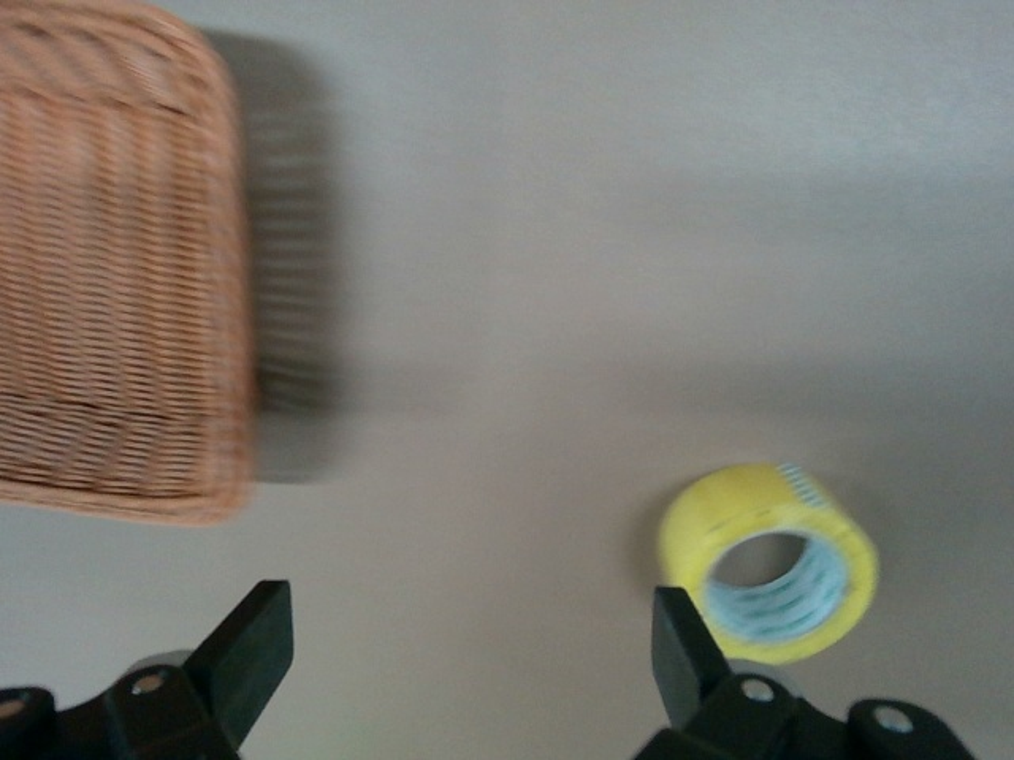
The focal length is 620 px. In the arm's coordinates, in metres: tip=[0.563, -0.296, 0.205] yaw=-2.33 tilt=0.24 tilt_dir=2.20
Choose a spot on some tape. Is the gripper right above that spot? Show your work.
Tape: at (769, 558)
Spot straight below the gripper: (508, 380)
Error right in the image ≈ 0.167 m
Error up in the image ≈ -0.127 m
Image right, in the arm's axes = (cos(yaw), sin(yaw)) = (cos(-2.33), sin(-2.33)) = (-0.688, -0.725)
Image up, in the arm's axes = (-sin(yaw), cos(yaw)) = (0.725, -0.688)
Move = error right × image right + error up × image up = 0.167 × (-0.688, -0.725) + (-0.127) × (0.725, -0.688) = (-0.207, -0.034) m
New position = tip + move = (0.563, -0.296) + (-0.207, -0.034) = (0.356, -0.330) m
Length of the move = √((-0.207)² + (-0.034)²) = 0.210 m
Lined up (within 0.02 m)? 0.210 ≥ 0.02, so no
